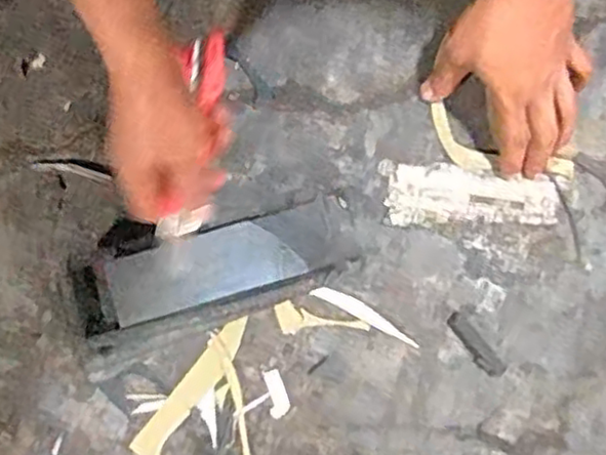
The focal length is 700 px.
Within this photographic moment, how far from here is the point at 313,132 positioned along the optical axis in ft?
1.967

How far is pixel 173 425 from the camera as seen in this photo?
23.71 inches

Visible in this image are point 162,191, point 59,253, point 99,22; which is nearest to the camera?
point 99,22

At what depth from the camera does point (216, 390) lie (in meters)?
0.602

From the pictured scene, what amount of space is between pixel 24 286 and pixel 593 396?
0.488 metres

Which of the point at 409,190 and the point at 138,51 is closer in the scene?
the point at 138,51

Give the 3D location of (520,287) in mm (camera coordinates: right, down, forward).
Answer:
(180, 47, 618)

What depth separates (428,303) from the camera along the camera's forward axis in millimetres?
612

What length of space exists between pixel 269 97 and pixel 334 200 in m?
0.104

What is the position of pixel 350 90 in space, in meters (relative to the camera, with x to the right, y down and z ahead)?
(0.040, -0.119, 0.598)

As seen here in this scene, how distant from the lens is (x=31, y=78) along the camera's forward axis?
583mm

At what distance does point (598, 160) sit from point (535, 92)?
0.365ft

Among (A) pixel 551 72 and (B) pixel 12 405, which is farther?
(B) pixel 12 405

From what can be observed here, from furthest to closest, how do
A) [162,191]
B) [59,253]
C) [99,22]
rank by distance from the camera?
[59,253], [162,191], [99,22]

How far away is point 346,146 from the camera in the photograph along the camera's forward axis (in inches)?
23.65

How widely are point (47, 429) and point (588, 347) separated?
1.510 feet

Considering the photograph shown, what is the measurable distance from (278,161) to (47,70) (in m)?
0.219

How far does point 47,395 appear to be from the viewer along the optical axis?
60.3 centimetres

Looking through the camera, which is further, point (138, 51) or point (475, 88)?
point (475, 88)

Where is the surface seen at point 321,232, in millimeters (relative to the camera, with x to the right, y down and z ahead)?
(14, 2, 595)

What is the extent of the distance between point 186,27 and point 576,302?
15.99 inches

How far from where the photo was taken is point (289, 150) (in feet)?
1.963

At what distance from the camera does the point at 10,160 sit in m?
0.588
